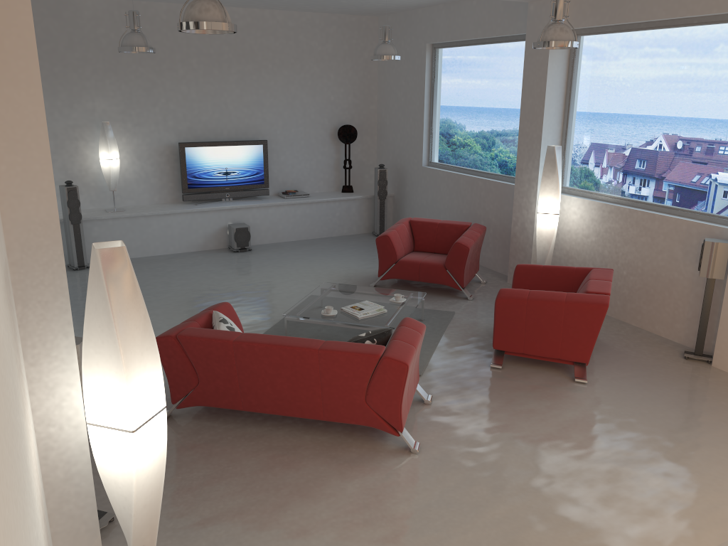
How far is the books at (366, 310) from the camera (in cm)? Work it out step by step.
Edge pixels: (341, 308), (386, 311)
Real size ≈ 44.1 cm
Apparent size = √((386 - 341)² + (311 - 308)²) = 45 px
Focal length ≈ 630 px
Depth = focal length × real size / apparent size = 630 × 44.1 / 45 = 617.4 cm
